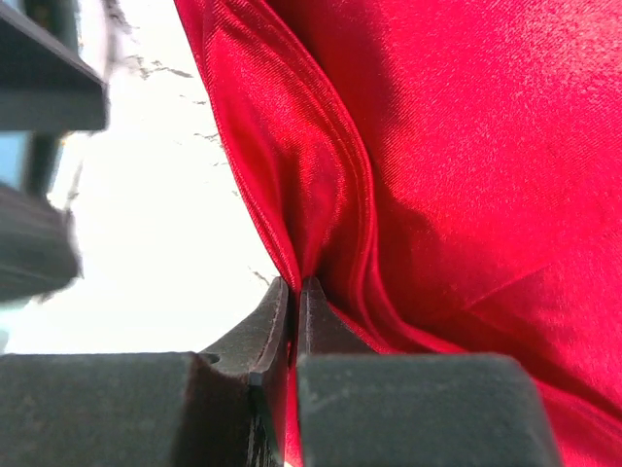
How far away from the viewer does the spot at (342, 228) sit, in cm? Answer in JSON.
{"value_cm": 13.1}
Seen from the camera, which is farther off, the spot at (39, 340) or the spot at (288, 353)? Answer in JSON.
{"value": "spot at (39, 340)"}
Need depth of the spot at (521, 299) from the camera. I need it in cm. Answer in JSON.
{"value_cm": 12.1}
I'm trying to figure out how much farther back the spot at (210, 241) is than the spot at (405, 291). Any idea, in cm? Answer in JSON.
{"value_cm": 4.0}
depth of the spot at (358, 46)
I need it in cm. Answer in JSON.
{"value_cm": 11.2}
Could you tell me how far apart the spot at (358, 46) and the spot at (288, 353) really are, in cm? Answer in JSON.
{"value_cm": 9.0}
